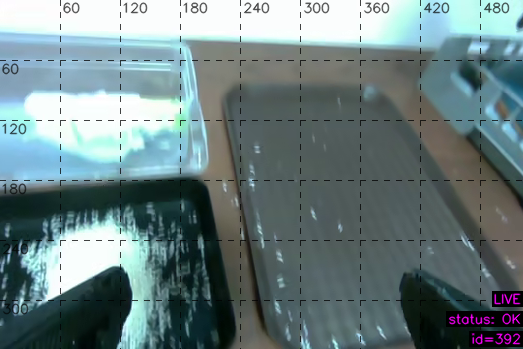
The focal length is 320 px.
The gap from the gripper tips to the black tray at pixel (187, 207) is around 278 mm.
